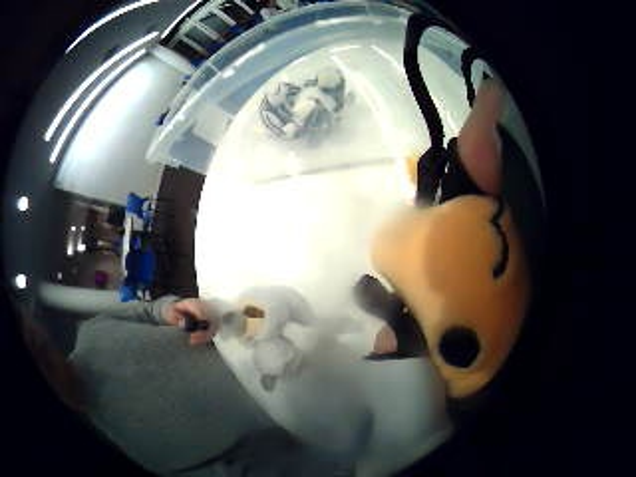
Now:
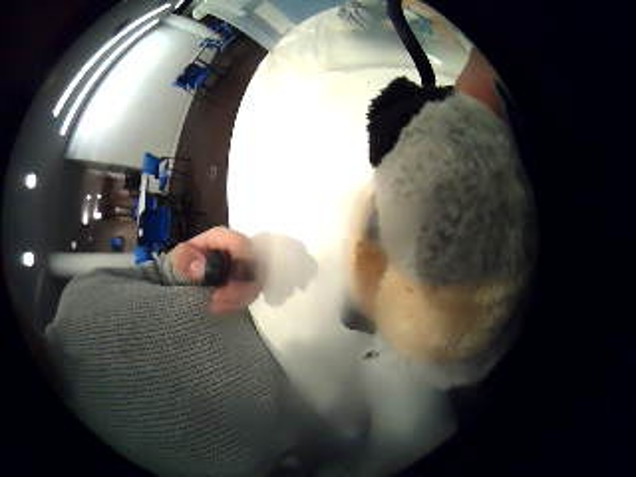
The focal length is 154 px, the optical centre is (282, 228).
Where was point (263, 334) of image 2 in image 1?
[224, 359]
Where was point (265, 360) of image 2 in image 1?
[226, 375]
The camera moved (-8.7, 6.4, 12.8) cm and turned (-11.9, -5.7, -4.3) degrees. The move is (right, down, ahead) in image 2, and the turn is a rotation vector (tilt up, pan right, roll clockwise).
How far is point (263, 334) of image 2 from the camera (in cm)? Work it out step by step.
In image 1: (224, 359)
Lens distortion: too large to triangulate
Estimated depth ≈ 19.2 cm
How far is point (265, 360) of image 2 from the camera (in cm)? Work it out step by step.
In image 1: (226, 375)
Lens distortion: too large to triangulate
Estimated depth ≈ 16.8 cm
